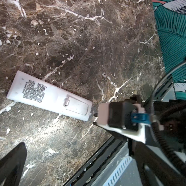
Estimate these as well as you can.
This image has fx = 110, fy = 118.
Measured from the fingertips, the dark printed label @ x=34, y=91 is 146 millimeters away.
